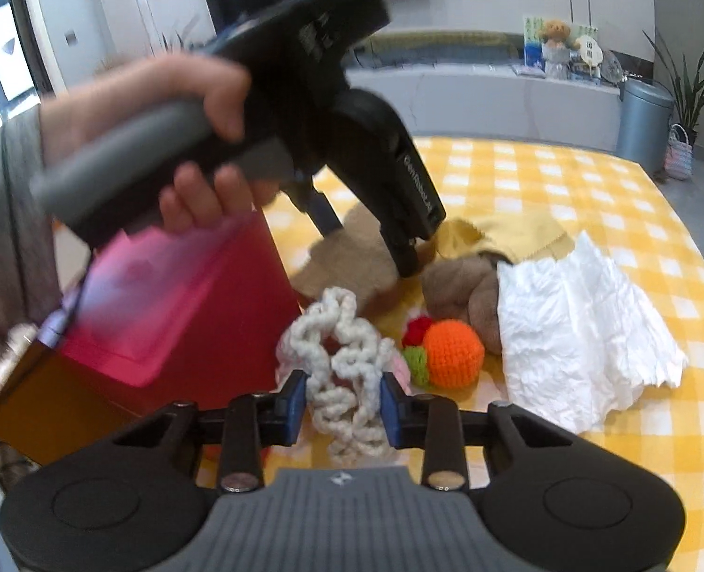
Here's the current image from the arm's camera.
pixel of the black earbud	Black earbud not found
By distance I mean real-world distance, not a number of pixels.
the spot at (85, 339) to the spot at (605, 147) straight line	74.1 inches
the yellow cloth at (514, 229) distance to camera	9.3 inches
more distant: the spot at (288, 138) or the spot at (399, 54)	The spot at (399, 54)
yellow checked tablecloth position in the image	(561, 177)
the red bin at (171, 309) depth value	5.7 inches
